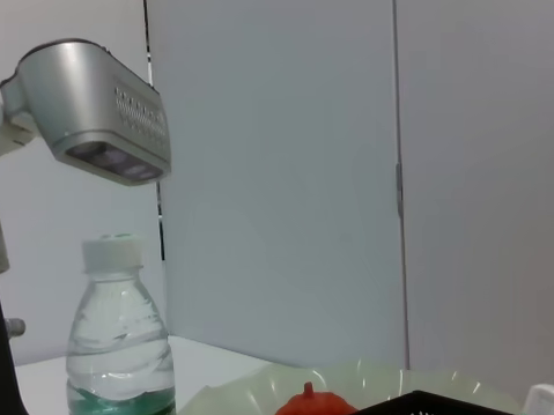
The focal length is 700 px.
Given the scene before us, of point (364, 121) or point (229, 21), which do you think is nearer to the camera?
point (364, 121)

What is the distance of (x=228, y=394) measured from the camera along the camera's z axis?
0.499m

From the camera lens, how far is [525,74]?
529 mm

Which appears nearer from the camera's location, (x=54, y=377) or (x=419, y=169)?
(x=419, y=169)

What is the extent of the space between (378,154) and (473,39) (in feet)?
0.427

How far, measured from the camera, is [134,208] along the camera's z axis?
0.914 metres

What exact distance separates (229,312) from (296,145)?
0.233 metres

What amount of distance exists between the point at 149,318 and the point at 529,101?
324mm

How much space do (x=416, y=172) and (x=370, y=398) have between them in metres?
0.197

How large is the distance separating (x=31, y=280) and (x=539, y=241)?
0.583 m

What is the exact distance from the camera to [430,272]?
608 mm

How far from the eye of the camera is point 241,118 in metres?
0.787

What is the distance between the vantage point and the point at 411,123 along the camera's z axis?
2.004ft

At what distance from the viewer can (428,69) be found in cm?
59.3

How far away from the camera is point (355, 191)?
0.665 meters

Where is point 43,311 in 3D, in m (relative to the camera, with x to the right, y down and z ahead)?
(-0.286, 0.127, 0.847)

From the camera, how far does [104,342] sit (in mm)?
371

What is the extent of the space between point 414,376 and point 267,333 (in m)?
0.279

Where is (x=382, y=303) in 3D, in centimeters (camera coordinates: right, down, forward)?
(9.7, 8.9, 65.1)

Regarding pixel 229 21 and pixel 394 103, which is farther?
pixel 229 21

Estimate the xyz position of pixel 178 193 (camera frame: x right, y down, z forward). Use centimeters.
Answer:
(-12.7, -1.8, 89.9)

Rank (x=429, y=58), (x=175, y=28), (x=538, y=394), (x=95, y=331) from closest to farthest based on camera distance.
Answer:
(x=538, y=394) < (x=95, y=331) < (x=429, y=58) < (x=175, y=28)

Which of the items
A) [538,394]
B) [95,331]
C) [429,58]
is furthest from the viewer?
[429,58]
